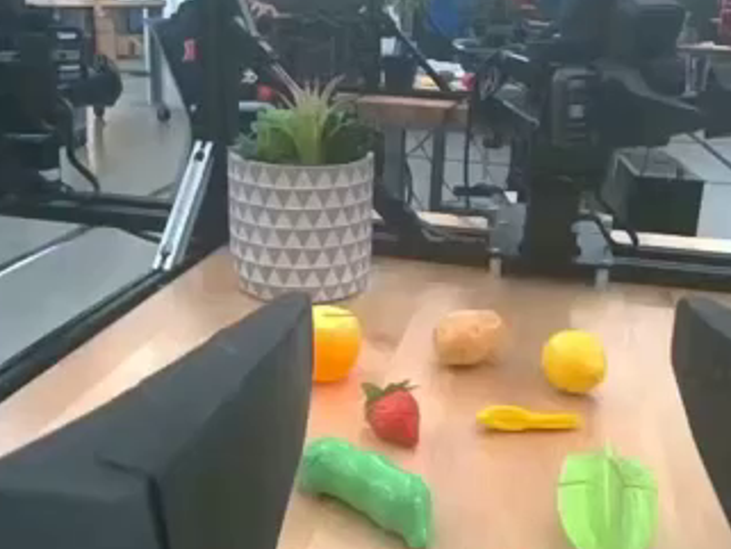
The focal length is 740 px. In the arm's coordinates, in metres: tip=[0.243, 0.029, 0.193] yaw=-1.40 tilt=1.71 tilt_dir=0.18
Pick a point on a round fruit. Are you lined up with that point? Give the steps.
Round fruit: at (575, 363)
Spot straight below the gripper: below the image
Error right in the image ≈ 0.106 m
Error up in the image ≈ 0.374 m
Image right, in the arm's axes = (cos(yaw), sin(yaw)) = (cos(-1.40), sin(-1.40)) = (0.170, -0.985)
Image up, in the arm's axes = (-sin(yaw), cos(yaw)) = (0.985, 0.170)
Move = error right * image right + error up * image up = 0.106 * (0.170, -0.985) + 0.374 * (0.985, 0.170) = (0.386, -0.041) m
Goal = tip + move = (0.243, 0.029) + (0.386, -0.041) = (0.629, -0.012) m
Distance to move = sqrt(0.386^2 + (-0.041)^2) = 0.388 m
Lined up (within 0.02 m)? 0.388 >= 0.02, so no
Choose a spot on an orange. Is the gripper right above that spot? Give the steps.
Orange: at (338, 326)
Spot straight below the gripper: below the image
Error right in the image ≈ -0.058 m
Error up in the image ≈ 0.383 m
Image right, in the arm's axes = (cos(yaw), sin(yaw)) = (cos(-1.40), sin(-1.40)) = (0.170, -0.985)
Image up, in the arm's axes = (-sin(yaw), cos(yaw)) = (0.985, 0.170)
Move = error right * image right + error up * image up = -0.058 * (0.170, -0.985) + 0.383 * (0.985, 0.170) = (0.367, 0.122) m
Goal = tip + move = (0.243, 0.029) + (0.367, 0.122) = (0.610, 0.151) m
Distance to move = sqrt(0.367^2 + 0.122^2) = 0.387 m
Lined up (within 0.02 m)? 0.387 >= 0.02, so no
